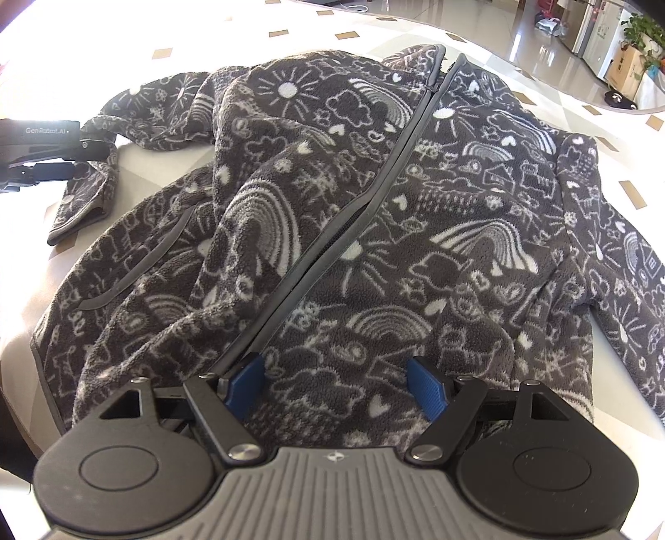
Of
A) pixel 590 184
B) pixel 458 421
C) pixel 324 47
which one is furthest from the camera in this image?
pixel 324 47

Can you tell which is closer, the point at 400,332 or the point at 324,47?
the point at 400,332

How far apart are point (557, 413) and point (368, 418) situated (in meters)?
0.088

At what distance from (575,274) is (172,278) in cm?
25.8

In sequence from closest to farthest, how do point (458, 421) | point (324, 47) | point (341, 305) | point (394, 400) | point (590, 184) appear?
point (458, 421) < point (394, 400) < point (341, 305) < point (590, 184) < point (324, 47)

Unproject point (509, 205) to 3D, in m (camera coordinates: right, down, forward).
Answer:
(0.126, -0.059, 0.192)

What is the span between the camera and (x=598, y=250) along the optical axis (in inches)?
7.20

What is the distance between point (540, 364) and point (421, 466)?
0.139m

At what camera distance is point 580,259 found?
0.168m

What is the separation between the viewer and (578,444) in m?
0.050

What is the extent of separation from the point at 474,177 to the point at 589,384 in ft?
0.565

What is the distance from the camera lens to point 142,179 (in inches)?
9.19

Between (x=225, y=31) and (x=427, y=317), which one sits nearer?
(x=427, y=317)

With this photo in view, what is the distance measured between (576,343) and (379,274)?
5.38 inches

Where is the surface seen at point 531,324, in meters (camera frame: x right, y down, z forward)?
(0.123, 0.023, 0.164)

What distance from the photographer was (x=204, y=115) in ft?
0.748

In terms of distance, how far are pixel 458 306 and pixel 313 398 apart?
0.094 meters

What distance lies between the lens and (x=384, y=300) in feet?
0.540

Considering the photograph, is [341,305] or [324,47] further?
[324,47]

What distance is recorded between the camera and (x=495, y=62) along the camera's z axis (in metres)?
0.436

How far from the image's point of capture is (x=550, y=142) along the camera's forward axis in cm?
23.2

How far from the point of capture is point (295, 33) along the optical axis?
0.472 meters

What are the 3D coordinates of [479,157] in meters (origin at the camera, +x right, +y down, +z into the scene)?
(0.120, -0.108, 0.221)
